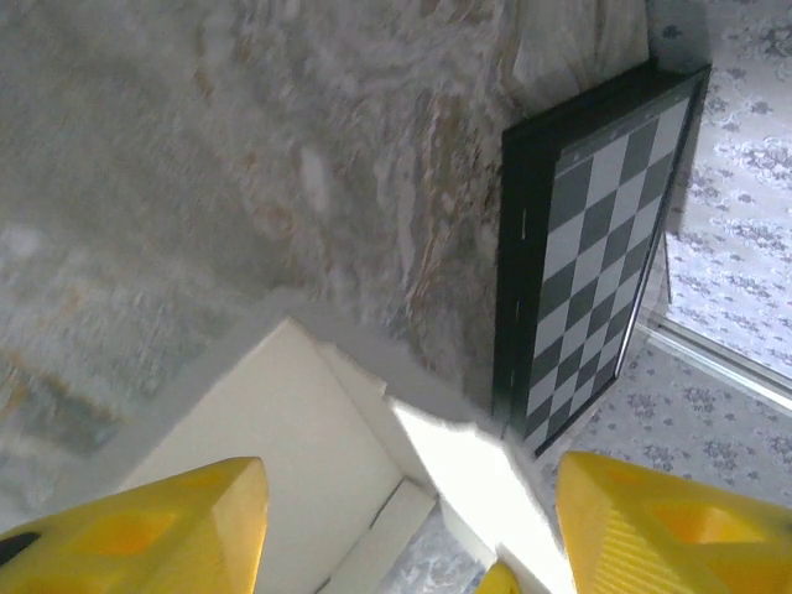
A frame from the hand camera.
**To get the checkered board at x=584, y=253 onto the box at x=361, y=438, is the required image direction down or up?
A. up B. down**
B

**Quick one: is the gripper right or left of the box at x=361, y=438 in the frame?
A. right B. left**
A

**is the checkered board at x=584, y=253 on the right of the claw?
A. Yes B. No**
A

**i'm wondering: would 10in forward take the fingertips past the box at x=361, y=438?
A. No B. Yes**
B

